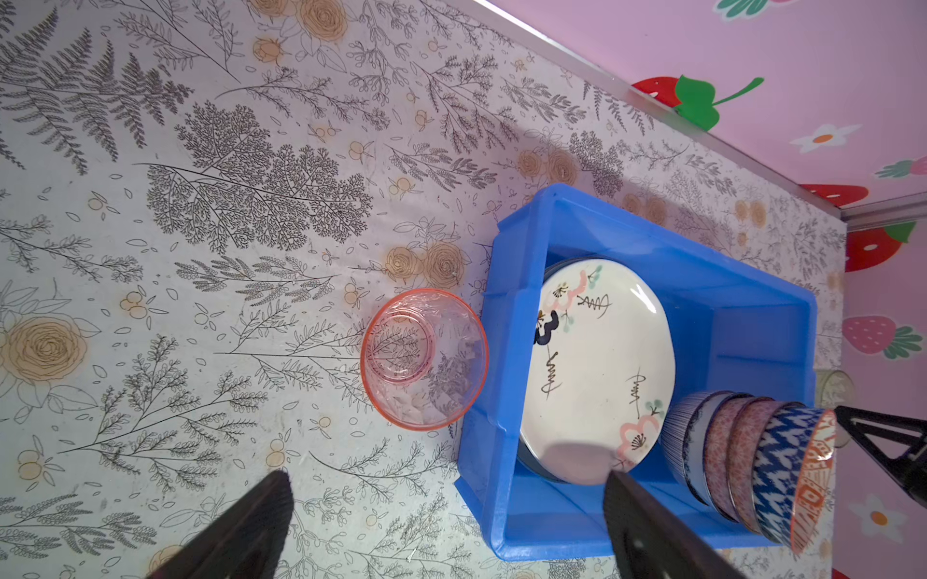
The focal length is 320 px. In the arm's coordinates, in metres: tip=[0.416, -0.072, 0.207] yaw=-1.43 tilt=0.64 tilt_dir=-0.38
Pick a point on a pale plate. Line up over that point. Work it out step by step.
Pale plate: at (603, 363)
Spot straight below the gripper: (385, 408)
Offset right in the image ≈ 0.231 m
Offset up in the image ≈ 0.012 m
Image right, in the arm's axes = (cos(yaw), sin(yaw)) = (cos(-1.43), sin(-1.43)) = (0.140, -0.990)
Image up, in the arm's axes = (-sin(yaw), cos(yaw)) = (0.990, 0.140)
Move = offset right · image right + offset up · image up = 0.231 · (0.140, -0.990) + 0.012 · (0.990, 0.140) = (0.044, -0.227) m
New position = tip + move = (0.416, -0.072) + (0.044, -0.227) = (0.460, -0.299) m
Distance to move = √(0.044² + (-0.227)²) = 0.231 m
Lined up before moving (within 0.02 m)? 0.231 ≥ 0.02, so no
